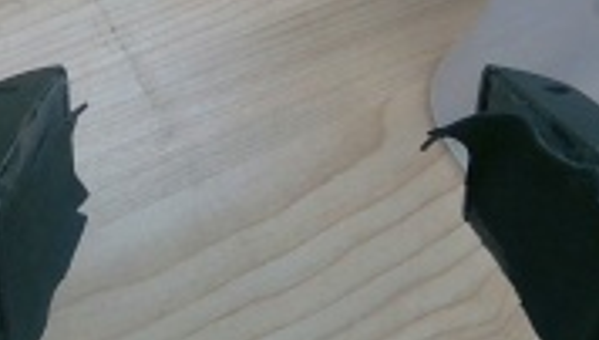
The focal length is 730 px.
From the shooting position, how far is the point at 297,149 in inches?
9.12

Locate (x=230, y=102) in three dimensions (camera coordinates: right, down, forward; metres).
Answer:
(-0.023, -0.022, 0.232)

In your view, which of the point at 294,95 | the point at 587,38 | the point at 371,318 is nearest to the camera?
the point at 587,38

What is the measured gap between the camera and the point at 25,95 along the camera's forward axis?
0.316 feet

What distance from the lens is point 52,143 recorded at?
9.5 centimetres

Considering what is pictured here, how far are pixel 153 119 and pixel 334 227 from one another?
2.55 inches

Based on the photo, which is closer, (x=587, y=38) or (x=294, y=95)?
(x=587, y=38)

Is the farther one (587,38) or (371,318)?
(371,318)

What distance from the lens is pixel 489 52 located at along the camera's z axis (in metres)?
0.219

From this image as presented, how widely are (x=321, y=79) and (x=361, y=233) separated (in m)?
0.054

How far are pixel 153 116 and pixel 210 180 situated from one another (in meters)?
0.027

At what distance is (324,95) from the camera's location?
24.2cm

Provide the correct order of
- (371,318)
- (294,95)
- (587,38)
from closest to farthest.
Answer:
(587,38) < (371,318) < (294,95)

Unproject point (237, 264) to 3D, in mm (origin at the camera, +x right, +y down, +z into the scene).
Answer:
(-19, 27, 213)

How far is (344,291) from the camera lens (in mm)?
218

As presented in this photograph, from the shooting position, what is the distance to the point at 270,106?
0.773 ft

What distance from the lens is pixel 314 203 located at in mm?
226

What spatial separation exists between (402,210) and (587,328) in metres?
0.145

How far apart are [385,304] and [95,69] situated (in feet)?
0.374

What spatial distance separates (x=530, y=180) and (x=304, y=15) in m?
0.165

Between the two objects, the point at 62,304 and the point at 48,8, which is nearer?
the point at 62,304

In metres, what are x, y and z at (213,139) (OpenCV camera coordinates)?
(-0.027, -0.010, 0.226)

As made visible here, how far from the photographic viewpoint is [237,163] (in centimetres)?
22.5
